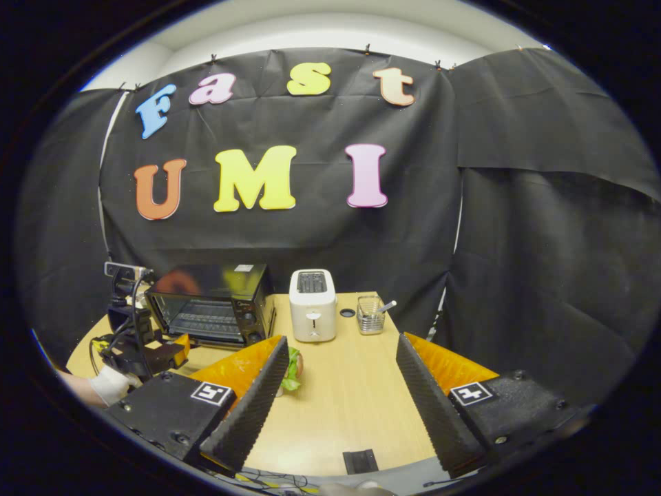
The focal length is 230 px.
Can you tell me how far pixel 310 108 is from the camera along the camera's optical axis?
75.9cm

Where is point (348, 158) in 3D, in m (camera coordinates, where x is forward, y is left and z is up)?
(0.826, -0.068, 0.409)

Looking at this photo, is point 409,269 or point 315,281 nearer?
point 315,281

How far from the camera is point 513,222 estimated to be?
1.850 feet

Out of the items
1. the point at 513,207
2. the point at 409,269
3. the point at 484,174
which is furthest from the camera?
the point at 409,269

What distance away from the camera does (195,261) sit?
899 millimetres

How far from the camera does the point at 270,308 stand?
646 millimetres

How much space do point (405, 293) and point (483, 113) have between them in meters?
1.001

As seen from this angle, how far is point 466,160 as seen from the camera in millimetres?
758

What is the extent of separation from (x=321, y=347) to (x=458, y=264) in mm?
735

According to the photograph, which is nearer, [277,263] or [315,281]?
[315,281]

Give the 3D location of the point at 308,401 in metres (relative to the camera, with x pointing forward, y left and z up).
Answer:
(0.370, 0.053, -0.380)

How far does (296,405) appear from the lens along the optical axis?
1.177 ft

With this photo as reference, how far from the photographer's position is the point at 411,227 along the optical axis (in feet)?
2.963

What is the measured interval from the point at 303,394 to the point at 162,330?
0.458 metres

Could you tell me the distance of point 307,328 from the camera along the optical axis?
550 millimetres

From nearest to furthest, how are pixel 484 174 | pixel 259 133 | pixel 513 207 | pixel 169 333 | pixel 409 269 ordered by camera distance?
pixel 169 333 → pixel 513 207 → pixel 484 174 → pixel 259 133 → pixel 409 269

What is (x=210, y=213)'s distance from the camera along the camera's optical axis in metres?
0.855

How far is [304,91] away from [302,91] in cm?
1.1

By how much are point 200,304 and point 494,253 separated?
1.068 metres

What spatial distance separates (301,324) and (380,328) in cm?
23.1

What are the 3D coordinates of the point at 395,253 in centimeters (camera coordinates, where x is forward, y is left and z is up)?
(93.0, -28.2, -2.5)

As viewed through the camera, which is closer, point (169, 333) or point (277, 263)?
point (169, 333)
